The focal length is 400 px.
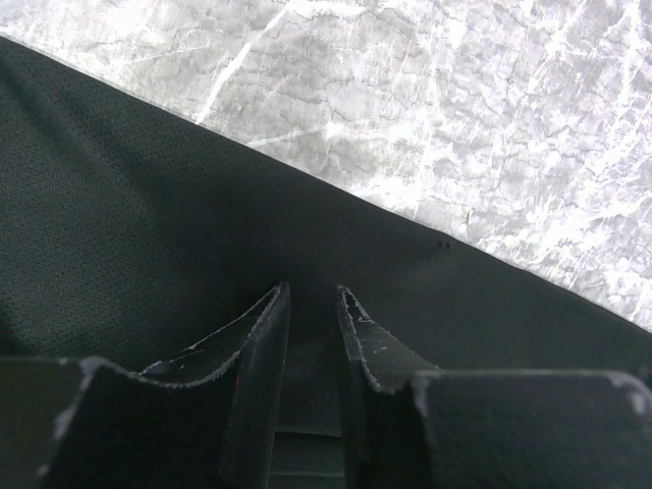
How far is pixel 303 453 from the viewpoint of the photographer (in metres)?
0.175

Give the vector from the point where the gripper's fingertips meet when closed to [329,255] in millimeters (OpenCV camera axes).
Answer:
(8, -14, 13)

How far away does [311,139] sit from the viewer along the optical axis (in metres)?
0.150

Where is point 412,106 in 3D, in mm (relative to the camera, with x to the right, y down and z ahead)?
(37, -59, 167)

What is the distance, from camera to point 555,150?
0.211 m

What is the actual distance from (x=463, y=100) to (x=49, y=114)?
159 mm

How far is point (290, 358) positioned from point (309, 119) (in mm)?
96

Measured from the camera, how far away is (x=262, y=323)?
105 mm

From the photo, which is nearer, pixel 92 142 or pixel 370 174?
pixel 92 142

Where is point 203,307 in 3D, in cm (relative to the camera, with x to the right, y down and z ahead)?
(-4.4, 2.2, 14.6)

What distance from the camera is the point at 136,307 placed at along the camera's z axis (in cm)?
13.5

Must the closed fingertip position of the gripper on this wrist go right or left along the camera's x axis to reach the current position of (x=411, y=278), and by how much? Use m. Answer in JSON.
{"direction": "right", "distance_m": 0.045}

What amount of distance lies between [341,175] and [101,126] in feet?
0.276

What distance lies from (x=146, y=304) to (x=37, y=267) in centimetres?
3.4

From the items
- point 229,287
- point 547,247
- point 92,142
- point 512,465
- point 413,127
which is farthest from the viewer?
point 547,247

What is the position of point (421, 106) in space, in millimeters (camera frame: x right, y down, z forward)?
(41, -60, 169)

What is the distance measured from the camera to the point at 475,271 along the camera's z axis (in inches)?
7.74

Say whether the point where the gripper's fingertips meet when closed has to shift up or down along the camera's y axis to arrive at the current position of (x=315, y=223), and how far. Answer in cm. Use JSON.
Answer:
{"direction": "up", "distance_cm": 2.7}

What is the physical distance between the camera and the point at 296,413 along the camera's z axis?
0.171 metres

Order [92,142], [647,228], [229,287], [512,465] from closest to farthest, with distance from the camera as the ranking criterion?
[512,465] → [92,142] → [229,287] → [647,228]

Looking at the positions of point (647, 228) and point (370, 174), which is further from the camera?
point (647, 228)

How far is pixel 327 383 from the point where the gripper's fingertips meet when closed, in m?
0.050

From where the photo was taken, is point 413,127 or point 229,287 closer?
point 229,287

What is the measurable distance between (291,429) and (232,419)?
0.109 metres

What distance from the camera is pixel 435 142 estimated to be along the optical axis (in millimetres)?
175

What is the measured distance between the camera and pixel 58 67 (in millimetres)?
113

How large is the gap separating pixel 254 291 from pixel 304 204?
0.039 metres
